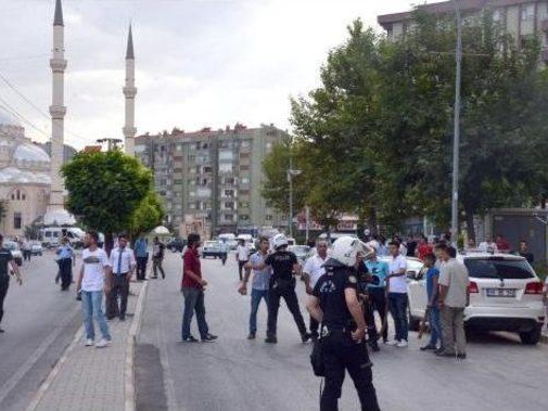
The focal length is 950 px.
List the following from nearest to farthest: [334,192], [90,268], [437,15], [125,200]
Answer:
1. [90,268]
2. [125,200]
3. [437,15]
4. [334,192]

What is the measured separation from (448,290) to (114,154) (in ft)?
57.9

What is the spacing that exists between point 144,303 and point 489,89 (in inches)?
555

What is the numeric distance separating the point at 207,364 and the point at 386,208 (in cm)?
2916

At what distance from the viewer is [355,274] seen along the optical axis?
296 inches

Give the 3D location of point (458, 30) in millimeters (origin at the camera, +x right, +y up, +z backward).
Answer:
(5425, 5140, -28037)

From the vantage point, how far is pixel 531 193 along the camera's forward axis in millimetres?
32137

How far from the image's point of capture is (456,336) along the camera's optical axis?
14.4 m

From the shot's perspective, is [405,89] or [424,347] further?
[405,89]

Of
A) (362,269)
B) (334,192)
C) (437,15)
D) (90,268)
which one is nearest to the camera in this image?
(362,269)

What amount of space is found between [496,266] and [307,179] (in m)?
41.3

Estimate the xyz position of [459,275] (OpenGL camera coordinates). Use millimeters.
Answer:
(2826, -1075, -14522)

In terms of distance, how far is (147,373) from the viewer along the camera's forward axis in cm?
1217

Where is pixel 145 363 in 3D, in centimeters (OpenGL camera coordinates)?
(-178, -220, -1310)

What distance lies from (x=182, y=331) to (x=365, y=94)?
34.3m

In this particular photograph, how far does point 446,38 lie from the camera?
33.0 m

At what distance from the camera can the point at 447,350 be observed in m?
14.5

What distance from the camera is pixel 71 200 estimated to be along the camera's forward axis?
29.4 m

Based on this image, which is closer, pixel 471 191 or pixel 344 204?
pixel 471 191

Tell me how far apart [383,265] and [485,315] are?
2089mm

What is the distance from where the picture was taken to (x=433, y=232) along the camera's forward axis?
6165cm

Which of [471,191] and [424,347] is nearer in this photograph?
[424,347]

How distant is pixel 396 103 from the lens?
1278 inches
